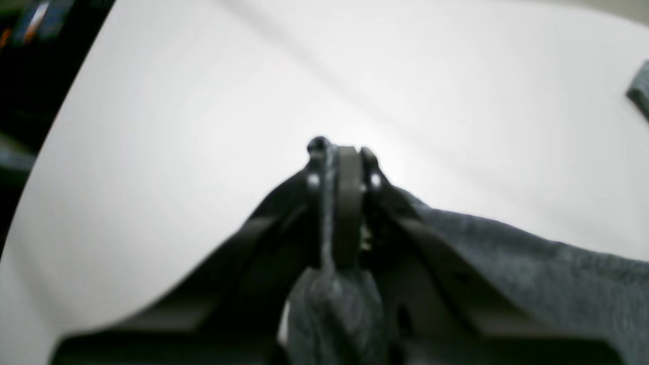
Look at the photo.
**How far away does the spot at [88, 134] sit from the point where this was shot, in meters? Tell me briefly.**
Approximately 0.281 meters.

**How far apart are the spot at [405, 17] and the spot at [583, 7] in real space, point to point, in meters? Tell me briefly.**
It's about 0.184 meters.

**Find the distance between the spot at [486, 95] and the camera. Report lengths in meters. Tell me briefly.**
I'd say 0.256 meters.

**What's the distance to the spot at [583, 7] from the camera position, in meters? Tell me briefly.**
Close to 0.284 meters.

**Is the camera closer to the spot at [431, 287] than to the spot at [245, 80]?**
Yes.

